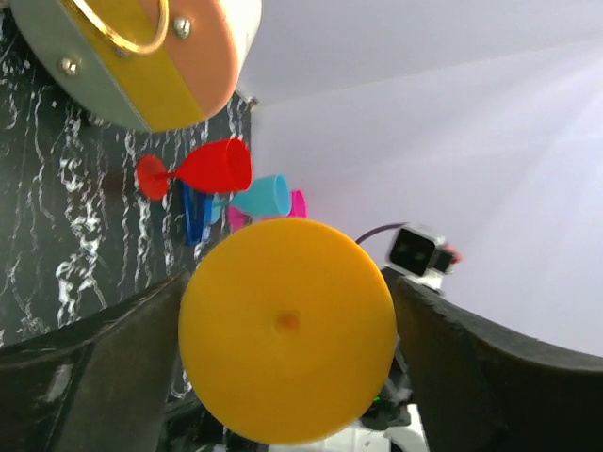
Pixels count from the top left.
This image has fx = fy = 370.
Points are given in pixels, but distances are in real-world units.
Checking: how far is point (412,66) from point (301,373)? About 99.2 centimeters.
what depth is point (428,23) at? About 79.9 centimeters.
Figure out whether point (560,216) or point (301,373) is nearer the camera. Point (301,373).
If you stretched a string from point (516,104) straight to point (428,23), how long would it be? About 27.6 centimeters.
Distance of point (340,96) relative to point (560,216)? About 59.5 centimeters.
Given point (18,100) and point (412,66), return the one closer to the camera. Point (18,100).
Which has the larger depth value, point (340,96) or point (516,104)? Point (340,96).
